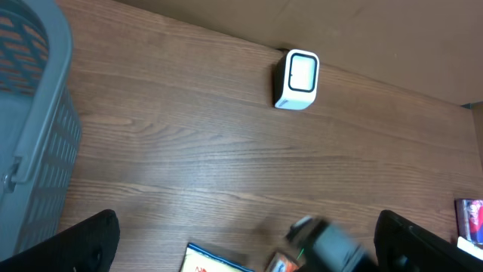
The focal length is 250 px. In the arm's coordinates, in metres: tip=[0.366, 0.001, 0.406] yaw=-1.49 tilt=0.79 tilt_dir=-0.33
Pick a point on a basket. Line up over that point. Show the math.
Basket: pixel (39, 117)
Spot straight below the gripper: (160, 203)
Offset right in the image: about -0.122 m
Offset up in the image: about 0.072 m
Image right, in the arm's axes = (cos(yaw), sin(yaw)) = (cos(-1.49), sin(-1.49)) = (0.081, -0.997)
Image up, in the arm's axes = (-sin(yaw), cos(yaw)) = (0.997, 0.081)
Move = offset right * image right + offset up * image up = -0.122 * (0.081, -0.997) + 0.072 * (0.997, 0.081) = (0.062, 0.127) m
New position = tip + move = (0.366, 0.001) + (0.062, 0.127) = (0.428, 0.128) m
Length of the move = sqrt(0.062^2 + 0.127^2) = 0.141 m
Already lined up (within 0.02 m)? 0.141 >= 0.02, so no
